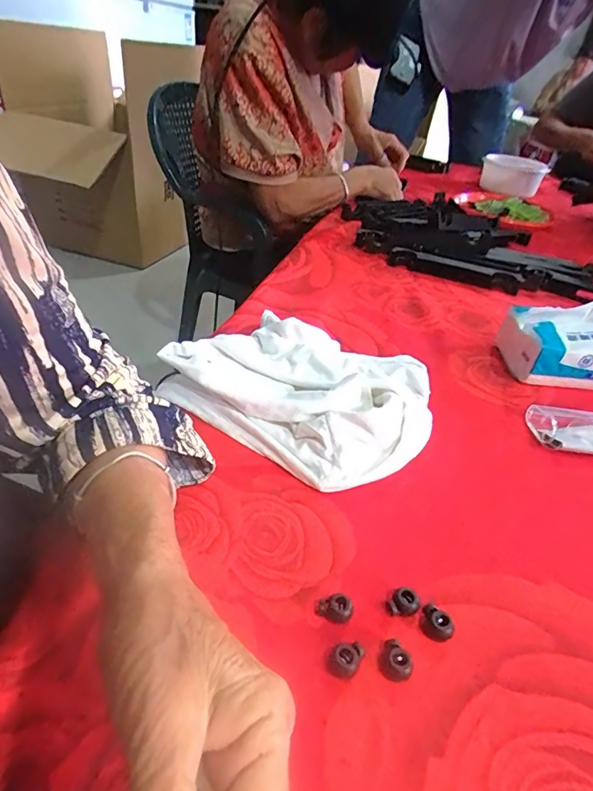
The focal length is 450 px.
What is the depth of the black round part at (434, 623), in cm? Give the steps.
Edge pixels: (433, 604), (433, 641)
Actual size ≈ 2.1 cm
Size in the image = 641 - 604 = 37 px
Depth = focal length × actual size / size in the image = 450 × 2.1 / 37 = 25.5 cm
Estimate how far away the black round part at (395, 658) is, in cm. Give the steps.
Edge pixels: (395, 639), (395, 682)
Actual size ≈ 2.3 cm
Size in the image = 682 - 639 = 43 px
Depth = focal length × actual size / size in the image = 450 × 2.3 / 43 = 24.1 cm
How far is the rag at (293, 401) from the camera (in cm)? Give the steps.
Edge pixels: (157, 354), (426, 444)
Actual size ≈ 26.1 cm
Size in the image = √((426 - 157)² + (444 - 354)²) = 284 px
Depth = focal length × actual size / size in the image = 450 × 26.1 / 284 = 41.4 cm
